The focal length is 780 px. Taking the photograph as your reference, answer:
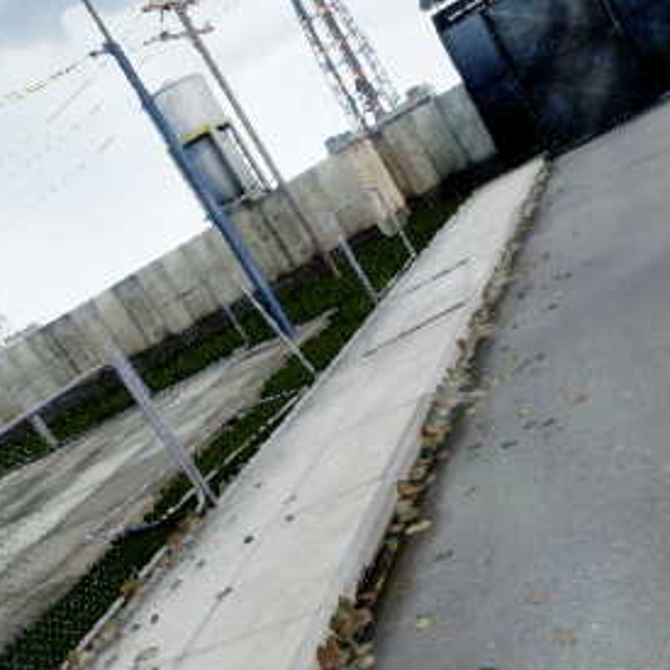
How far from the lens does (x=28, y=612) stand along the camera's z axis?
999 cm

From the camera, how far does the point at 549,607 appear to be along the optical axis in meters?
4.56

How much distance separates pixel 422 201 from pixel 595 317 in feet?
70.9

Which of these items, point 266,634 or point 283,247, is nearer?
point 266,634

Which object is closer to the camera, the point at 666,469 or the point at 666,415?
the point at 666,469

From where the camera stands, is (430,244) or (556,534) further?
(430,244)

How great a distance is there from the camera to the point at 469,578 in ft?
17.6

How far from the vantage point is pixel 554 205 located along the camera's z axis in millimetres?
17313

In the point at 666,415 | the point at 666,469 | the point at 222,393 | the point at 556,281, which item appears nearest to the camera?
the point at 666,469

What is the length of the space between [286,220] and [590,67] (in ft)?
39.4

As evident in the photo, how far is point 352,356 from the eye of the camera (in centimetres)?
1329

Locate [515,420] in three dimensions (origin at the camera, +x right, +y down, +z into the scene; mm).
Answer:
(1771, 826, 7421)

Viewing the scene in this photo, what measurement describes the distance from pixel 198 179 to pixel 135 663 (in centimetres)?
1343

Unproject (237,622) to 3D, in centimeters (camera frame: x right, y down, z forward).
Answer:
(-75, 229, 636)

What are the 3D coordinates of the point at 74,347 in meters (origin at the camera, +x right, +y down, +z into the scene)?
(-10.49, 0.49, 33.31)

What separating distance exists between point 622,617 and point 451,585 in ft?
4.92

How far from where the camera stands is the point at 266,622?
606cm

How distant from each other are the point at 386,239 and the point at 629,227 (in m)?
15.7

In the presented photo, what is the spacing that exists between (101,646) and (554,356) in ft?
17.6

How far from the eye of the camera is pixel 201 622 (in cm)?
676

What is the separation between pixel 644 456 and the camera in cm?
547

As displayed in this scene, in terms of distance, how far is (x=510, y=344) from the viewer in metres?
9.69

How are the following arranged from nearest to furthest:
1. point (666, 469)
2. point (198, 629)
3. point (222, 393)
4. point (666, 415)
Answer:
point (666, 469), point (666, 415), point (198, 629), point (222, 393)
